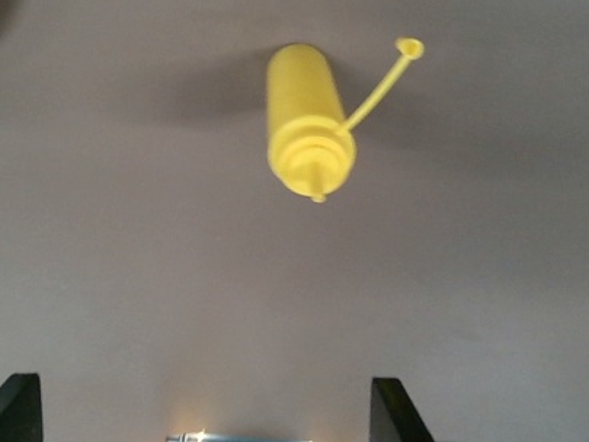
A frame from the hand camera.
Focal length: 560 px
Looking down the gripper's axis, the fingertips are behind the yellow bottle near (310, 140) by 5.7in.
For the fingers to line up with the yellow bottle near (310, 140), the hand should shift 1.8in right.
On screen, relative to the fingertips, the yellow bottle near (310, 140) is higher.
